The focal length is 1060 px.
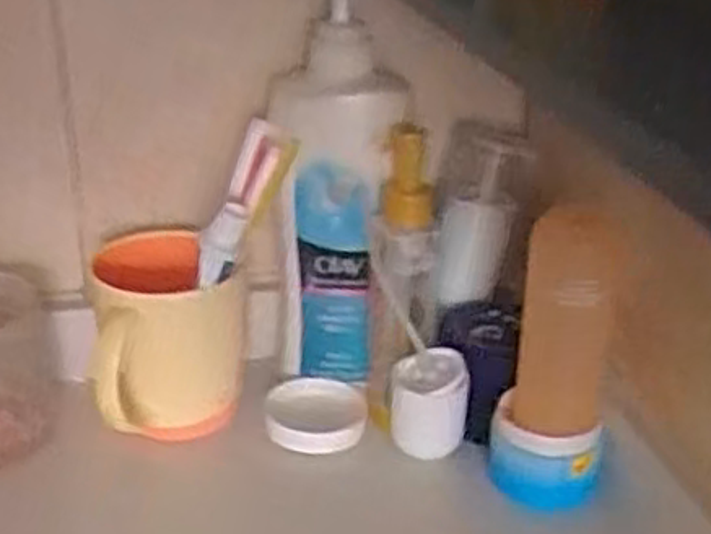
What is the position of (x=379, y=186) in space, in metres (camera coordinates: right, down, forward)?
(0.014, -0.044, 0.589)

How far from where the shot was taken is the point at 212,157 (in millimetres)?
635

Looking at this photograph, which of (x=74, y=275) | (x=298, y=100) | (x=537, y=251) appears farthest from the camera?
(x=74, y=275)

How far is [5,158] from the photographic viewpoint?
2.032 feet

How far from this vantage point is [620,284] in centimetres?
52.4

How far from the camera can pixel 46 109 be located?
623 mm

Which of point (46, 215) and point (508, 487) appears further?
point (46, 215)

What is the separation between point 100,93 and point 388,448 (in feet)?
0.88

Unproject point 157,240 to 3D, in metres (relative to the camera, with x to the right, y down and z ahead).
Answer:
(-0.118, -0.016, 0.635)

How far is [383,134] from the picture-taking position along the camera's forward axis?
0.57m

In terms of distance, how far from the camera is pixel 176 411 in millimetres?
597

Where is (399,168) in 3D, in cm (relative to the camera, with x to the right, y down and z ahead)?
(2.4, -5.3, 57.7)

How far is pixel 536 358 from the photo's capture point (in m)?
0.57

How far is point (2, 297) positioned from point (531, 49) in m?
0.33

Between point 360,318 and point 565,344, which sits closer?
point 565,344

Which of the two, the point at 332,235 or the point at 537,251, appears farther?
the point at 332,235

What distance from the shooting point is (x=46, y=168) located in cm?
63.7

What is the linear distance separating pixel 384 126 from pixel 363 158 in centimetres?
2.3

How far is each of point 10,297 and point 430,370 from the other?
0.796ft

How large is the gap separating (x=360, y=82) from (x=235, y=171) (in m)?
0.09

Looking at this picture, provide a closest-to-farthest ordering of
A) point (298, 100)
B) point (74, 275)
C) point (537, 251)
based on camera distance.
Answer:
point (537, 251) < point (298, 100) < point (74, 275)

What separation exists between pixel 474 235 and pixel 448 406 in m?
0.13

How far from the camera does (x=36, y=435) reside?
602 millimetres
